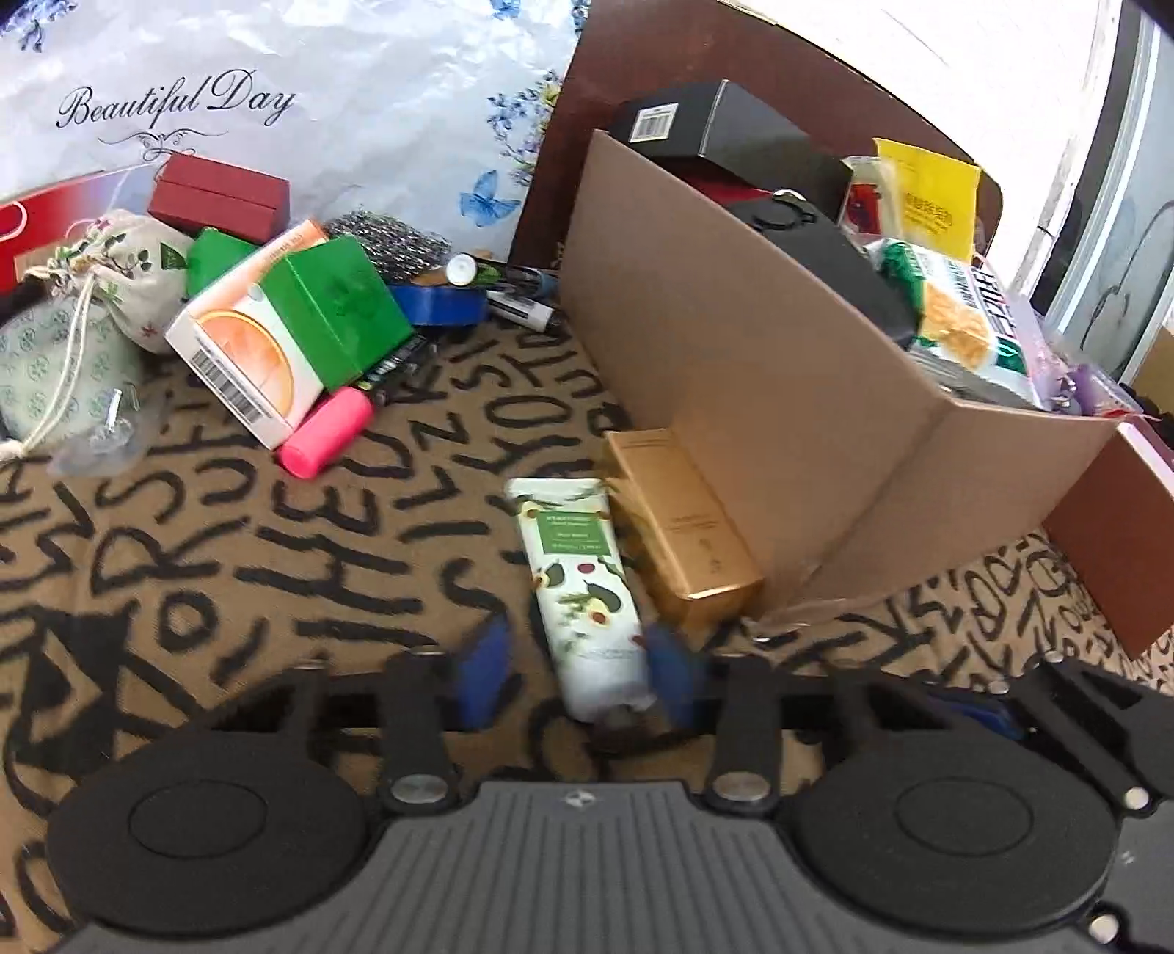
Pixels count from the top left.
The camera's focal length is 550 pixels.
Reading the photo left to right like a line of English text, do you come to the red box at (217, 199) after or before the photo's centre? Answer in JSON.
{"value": "before"}
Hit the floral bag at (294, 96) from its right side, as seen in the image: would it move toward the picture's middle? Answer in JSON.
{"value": "no"}
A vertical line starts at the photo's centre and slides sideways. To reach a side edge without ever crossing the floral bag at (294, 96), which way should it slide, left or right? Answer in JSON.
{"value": "right"}
